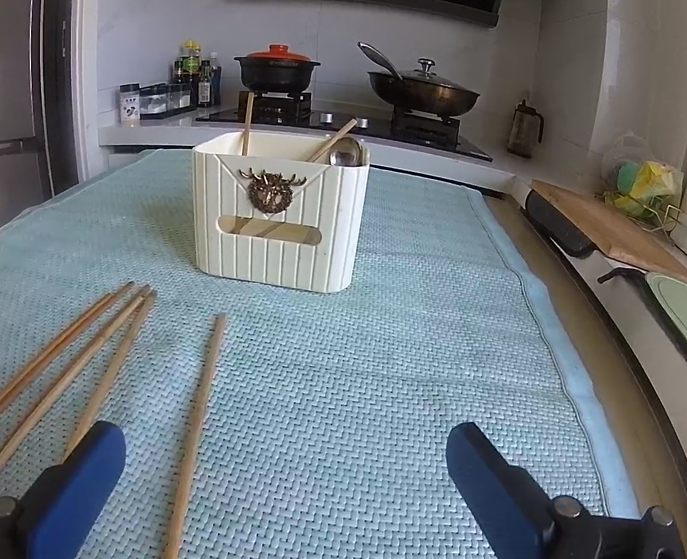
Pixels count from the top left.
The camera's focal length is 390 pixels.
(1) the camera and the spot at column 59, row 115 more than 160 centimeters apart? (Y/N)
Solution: N
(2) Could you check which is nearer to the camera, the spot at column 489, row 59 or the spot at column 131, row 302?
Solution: spot at column 131, row 302
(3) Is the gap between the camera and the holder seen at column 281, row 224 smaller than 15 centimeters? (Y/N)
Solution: N
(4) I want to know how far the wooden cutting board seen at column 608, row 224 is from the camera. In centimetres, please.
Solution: 51.7
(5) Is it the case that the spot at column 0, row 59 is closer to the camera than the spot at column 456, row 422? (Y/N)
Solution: N
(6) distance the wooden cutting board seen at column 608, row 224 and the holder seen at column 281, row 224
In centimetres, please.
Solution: 51.6
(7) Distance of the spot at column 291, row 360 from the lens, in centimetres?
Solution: 29.0
